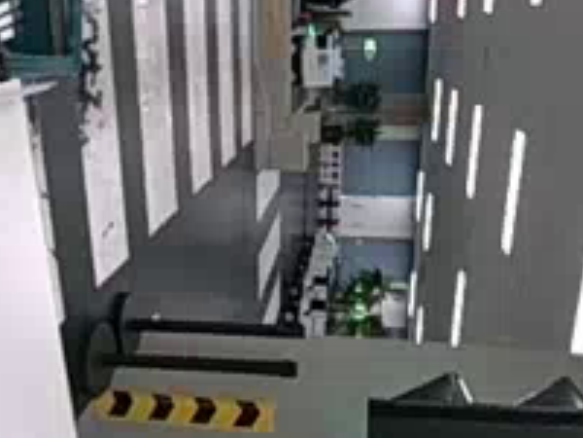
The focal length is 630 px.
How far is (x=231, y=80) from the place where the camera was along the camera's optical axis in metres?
5.397

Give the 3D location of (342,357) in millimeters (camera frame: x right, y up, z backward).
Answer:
(251, -696, -3154)

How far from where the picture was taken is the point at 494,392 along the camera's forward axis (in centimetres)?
283.3

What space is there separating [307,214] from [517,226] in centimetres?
718.9

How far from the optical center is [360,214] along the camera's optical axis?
15.130m

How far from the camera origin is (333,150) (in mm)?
15015

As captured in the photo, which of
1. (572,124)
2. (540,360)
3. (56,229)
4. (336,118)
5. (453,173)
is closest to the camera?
(56,229)

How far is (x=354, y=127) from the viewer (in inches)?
582.88

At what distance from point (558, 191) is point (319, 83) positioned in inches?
184.57

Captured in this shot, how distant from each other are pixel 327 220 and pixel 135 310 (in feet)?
39.558

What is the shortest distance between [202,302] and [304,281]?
19.484 ft

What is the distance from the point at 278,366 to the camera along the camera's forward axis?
2569mm

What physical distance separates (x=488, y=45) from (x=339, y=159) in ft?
22.686

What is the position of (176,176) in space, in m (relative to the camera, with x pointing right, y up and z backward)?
(-0.717, 0.259, -3.906)

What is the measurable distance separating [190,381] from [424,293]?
394.21 inches

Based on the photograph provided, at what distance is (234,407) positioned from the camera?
2617mm

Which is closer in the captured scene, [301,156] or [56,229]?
[56,229]

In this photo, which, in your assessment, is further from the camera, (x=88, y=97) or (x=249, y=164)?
(x=249, y=164)

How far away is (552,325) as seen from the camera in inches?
200.37

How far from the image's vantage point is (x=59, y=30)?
45.2 cm

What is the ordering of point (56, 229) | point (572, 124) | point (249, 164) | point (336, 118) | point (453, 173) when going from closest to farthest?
point (56, 229) → point (572, 124) → point (249, 164) → point (453, 173) → point (336, 118)

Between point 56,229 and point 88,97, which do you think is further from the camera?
point 88,97

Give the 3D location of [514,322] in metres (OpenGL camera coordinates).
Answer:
(2.129, -1.003, -6.175)
